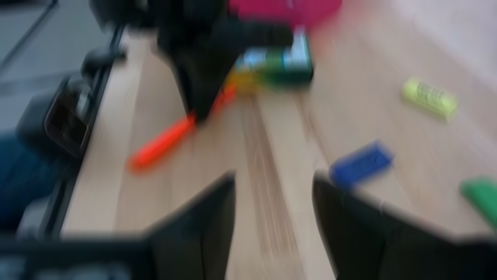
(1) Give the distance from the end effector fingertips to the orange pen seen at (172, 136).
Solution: Right now, the orange pen seen at (172, 136) is 0.160 m from the gripper tips.
